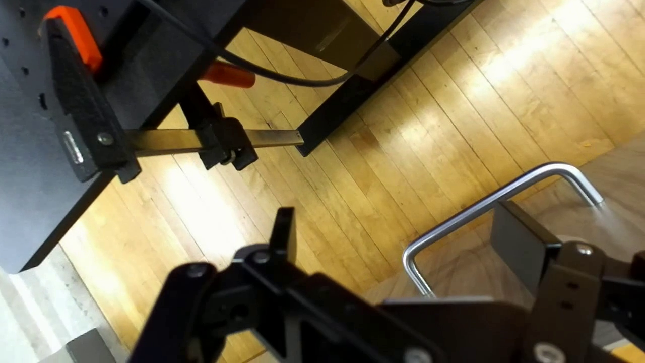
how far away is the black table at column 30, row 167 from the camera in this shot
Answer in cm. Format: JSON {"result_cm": 27.9}
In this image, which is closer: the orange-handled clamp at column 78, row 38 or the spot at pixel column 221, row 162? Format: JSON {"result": "orange-handled clamp at column 78, row 38"}
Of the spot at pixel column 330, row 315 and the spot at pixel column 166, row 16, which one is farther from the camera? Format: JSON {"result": "spot at pixel column 166, row 16"}
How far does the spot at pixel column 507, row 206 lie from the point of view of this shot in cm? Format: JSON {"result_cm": 15.0}
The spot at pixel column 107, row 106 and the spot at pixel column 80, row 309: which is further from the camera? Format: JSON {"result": "spot at pixel column 80, row 309"}
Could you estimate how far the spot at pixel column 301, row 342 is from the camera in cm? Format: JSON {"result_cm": 10.0}
